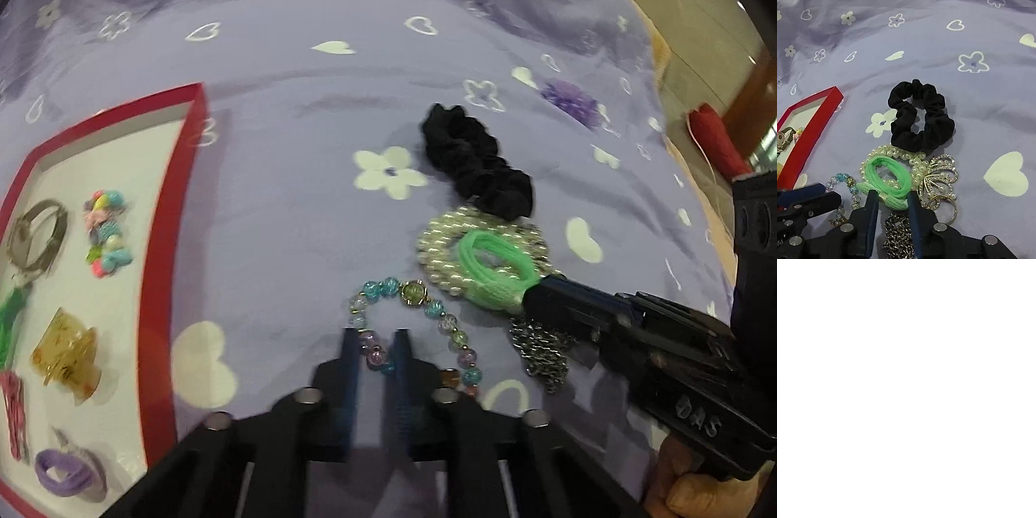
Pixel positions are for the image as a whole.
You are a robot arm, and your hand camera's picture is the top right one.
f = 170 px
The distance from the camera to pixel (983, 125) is 0.15 metres.
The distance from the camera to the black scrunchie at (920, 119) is 0.17 metres.
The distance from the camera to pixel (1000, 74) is 0.18 metres.
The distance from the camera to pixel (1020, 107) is 0.14 metres.
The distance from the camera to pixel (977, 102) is 0.16 metres.
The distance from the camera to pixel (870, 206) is 0.10 metres.
